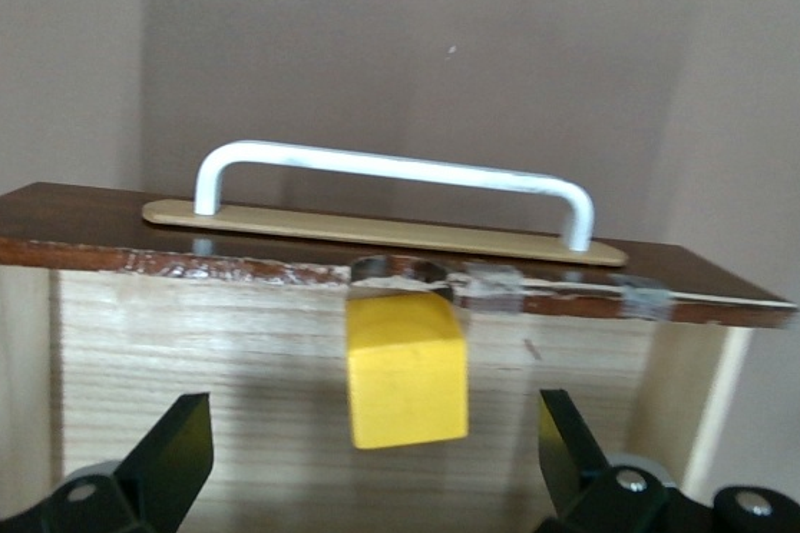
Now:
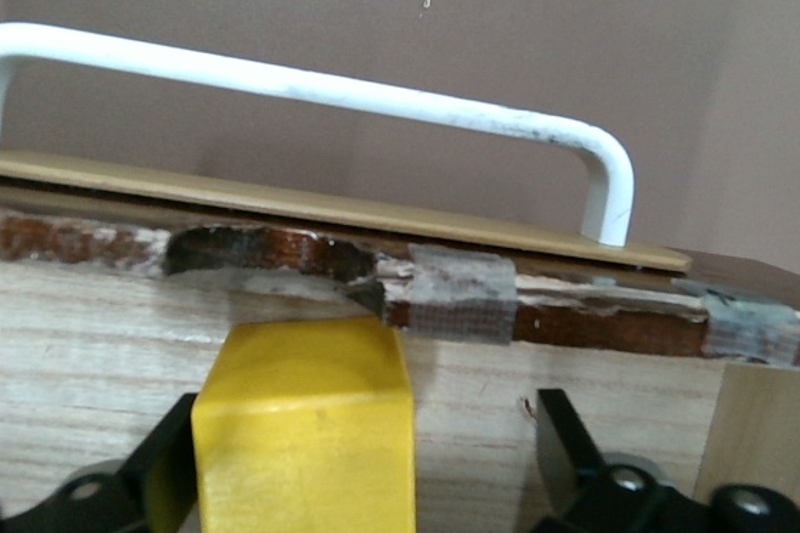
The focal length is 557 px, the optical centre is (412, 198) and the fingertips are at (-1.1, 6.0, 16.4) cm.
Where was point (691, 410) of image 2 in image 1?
[635, 344]
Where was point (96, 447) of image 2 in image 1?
[262, 375]
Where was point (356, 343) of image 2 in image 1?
[426, 310]
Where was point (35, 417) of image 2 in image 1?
[226, 358]
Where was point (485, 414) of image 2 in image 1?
[501, 349]
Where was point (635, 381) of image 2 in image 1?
[598, 326]
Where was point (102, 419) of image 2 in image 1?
[266, 359]
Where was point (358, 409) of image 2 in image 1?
[434, 349]
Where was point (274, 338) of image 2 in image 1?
[377, 309]
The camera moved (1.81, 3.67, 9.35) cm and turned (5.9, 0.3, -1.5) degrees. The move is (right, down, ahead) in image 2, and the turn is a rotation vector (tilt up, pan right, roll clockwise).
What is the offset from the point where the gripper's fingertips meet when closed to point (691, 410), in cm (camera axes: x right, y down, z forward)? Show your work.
Match in image 1: (635, 344)
Lens distortion: small
With the camera's turn undone = (635, 344) rotated by (-5.9, -0.3, 1.5) degrees = (634, 413)
Shift in x = 634 - 691 = -57 px
Pixels from centre = 634 - 412 = 222 px
Depth = (focal length * move right - pixels from centre * move ahead) / shift = (557 * 1.81 - 222 * 9.35) / (-57) = (1008.17 - 2075.7) / (-57) = -1067.53 / (-57) = 18.7 cm
Right of the camera = (x - centre x) * depth / focal length = (691 - 412) * 18.7 / 557 = 9.4 cm
Down from the camera = (y - centre y) * depth / focal length = (410 - 198) * 18.7 / 557 = 7.1 cm
From the fingertips = (right, down, depth) - fingertips = (9.4, 7.1, 18.7) - (-1.1, 6.0, 16.4) = (10.5, 1.1, 2.3) cm
Between the fingers? no
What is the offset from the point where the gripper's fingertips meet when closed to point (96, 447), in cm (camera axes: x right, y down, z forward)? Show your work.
Match in image 1: (262, 375)
Lens distortion: small
With the camera's turn undone = (262, 375) rotated by (-5.9, -0.3, 1.5) degrees = (247, 437)
Shift in x = 247 - 96 = 151 px
Pixels from centre = 247 - 412 = -165 px
Depth = (focal length * move right - pixels from centre * move ahead) / shift = (557 * 1.81 - (-165) * 9.35) / 151 = (1008.17 - (-1542.75)) / 151 = 2550.92 / 151 = 16.9 cm
Right of the camera ≈ -9.7 cm
Down from the camera ≈ 7.7 cm
From the fingertips = (right, down, depth) - fingertips = (-9.7, 7.7, 16.9) - (-1.1, 6.0, 16.4) = (-8.6, 1.7, 0.5) cm
Between the fingers? no
